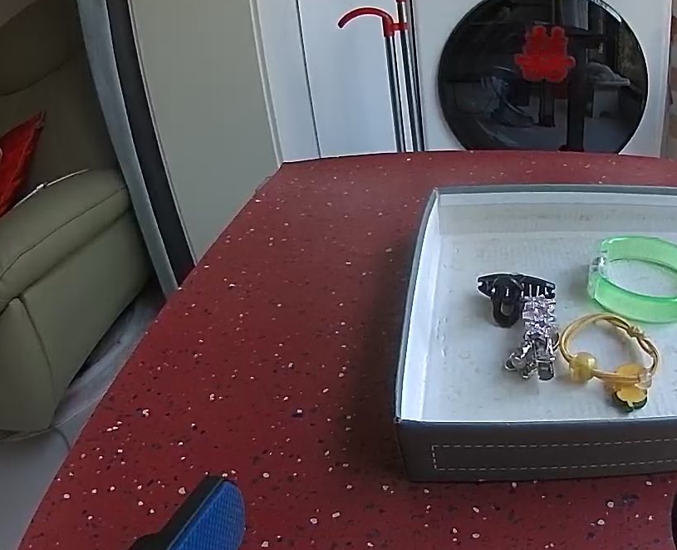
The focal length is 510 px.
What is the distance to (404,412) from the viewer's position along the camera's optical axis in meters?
0.18

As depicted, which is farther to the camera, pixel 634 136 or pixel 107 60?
pixel 634 136

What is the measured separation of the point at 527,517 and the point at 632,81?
1.16 m

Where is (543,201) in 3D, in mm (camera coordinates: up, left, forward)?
(52, -135, 323)

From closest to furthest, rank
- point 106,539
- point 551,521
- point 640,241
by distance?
point 551,521
point 106,539
point 640,241

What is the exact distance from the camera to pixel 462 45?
1050 millimetres

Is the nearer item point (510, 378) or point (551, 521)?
point (551, 521)

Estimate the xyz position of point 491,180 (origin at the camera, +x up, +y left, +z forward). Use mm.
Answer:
(85, -131, 432)

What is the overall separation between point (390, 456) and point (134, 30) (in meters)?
0.98

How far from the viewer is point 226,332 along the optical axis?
0.31 m

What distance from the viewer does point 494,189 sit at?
33.1cm

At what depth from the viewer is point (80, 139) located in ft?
3.77

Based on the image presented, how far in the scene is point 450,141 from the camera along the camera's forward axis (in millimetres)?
1189

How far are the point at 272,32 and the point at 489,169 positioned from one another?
26.85 inches

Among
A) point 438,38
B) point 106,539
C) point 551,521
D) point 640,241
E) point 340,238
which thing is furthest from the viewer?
point 438,38

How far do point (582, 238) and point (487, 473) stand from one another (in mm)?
200

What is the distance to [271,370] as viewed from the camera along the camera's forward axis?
0.27 meters

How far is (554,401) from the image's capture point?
205mm

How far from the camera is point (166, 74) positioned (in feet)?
3.03

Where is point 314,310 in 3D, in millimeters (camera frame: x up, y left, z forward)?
(-21, 15, 309)

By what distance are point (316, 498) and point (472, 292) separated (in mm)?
150

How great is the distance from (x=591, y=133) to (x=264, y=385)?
1102 mm

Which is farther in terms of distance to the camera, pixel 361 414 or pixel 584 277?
pixel 584 277
